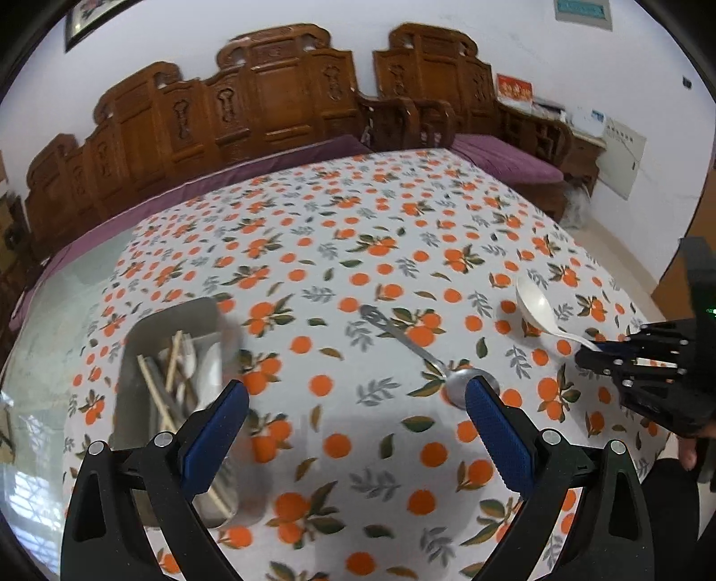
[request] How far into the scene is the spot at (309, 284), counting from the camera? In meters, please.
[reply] Maybe 0.320 meters.
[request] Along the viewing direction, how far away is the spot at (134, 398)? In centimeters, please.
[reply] Looks like 19.2 centimeters.
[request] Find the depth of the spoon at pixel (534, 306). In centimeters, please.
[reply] It's about 22.9 centimeters away.
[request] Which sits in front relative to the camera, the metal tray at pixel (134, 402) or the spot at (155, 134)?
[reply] The metal tray at pixel (134, 402) sits closer.
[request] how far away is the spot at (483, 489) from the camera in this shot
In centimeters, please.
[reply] I'd estimate 16.2 centimeters.
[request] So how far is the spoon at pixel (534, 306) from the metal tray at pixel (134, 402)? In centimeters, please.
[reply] 40.4 centimeters
